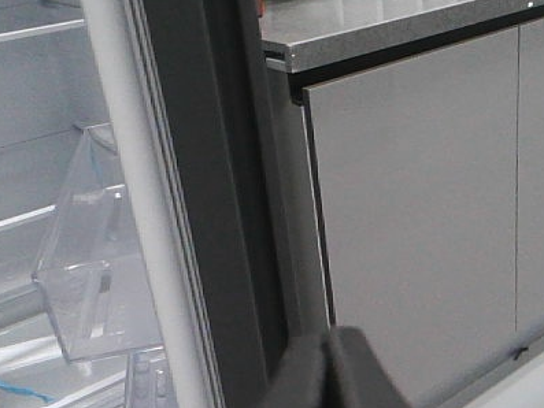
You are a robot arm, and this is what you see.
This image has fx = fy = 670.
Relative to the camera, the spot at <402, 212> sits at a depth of 1.100 m.
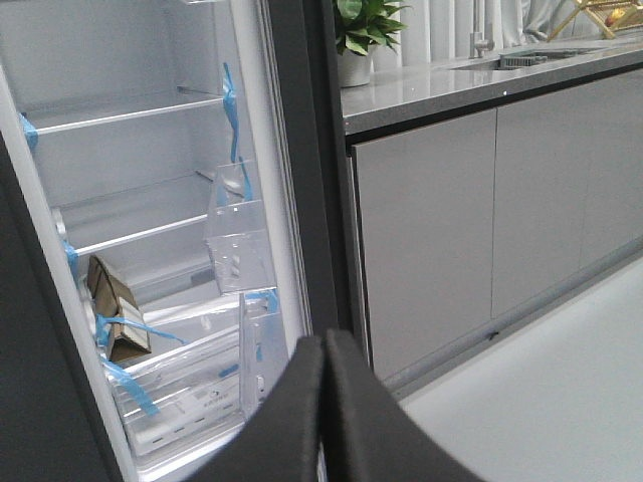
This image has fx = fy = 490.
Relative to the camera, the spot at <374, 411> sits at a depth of 0.079 m.
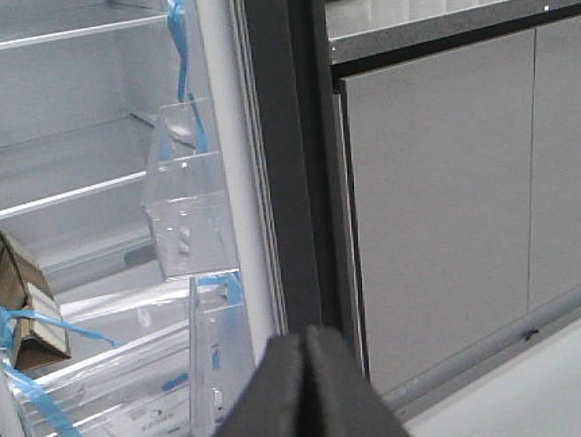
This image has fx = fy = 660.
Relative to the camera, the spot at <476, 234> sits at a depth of 1.376 m.
